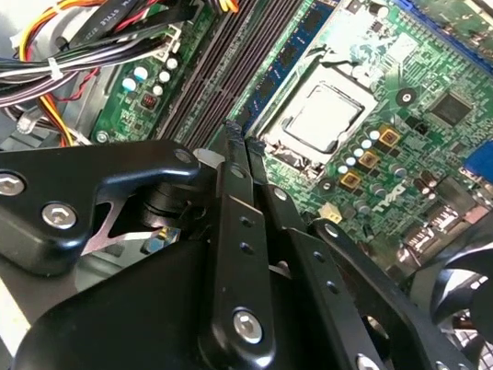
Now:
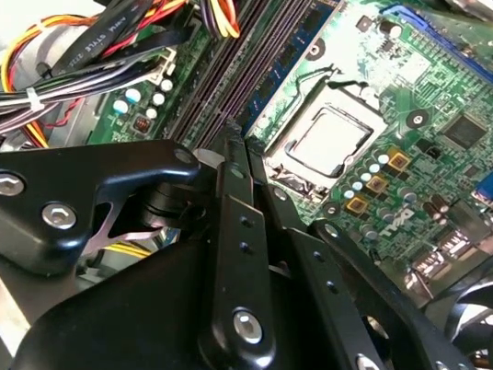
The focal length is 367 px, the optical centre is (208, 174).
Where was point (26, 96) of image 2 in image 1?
[47, 64]
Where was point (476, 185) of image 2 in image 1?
[463, 161]
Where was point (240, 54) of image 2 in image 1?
[240, 35]
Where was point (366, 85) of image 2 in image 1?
[357, 64]
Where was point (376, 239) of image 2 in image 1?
[369, 215]
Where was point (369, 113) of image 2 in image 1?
[360, 91]
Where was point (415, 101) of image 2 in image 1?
[403, 80]
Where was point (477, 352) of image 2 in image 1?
[462, 316]
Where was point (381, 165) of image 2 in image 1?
[372, 141]
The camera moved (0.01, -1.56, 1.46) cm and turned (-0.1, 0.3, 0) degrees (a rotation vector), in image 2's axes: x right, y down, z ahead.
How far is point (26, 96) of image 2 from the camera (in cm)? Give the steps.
Match in image 1: (47, 64)
Lens distortion: small
With the camera's turn undone = (47, 64) rotated by (0.1, -0.3, 0) degrees = (45, 63)
Disparity in y = 63 - 96 = -33 px
Pixels from centre = 63 - 174 = -111 px
Depth = (focal length * move down - pixels from centre * move ahead) / disparity = (367 * (-1.56) - (-111) * 1.46) / (-33) = (-572.52 - (-162.06)) / (-33) = -410.46 / (-33) = 12.4 cm
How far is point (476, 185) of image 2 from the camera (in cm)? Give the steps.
Match in image 1: (463, 161)
Lens distortion: too large to triangulate
Depth: about 22.7 cm
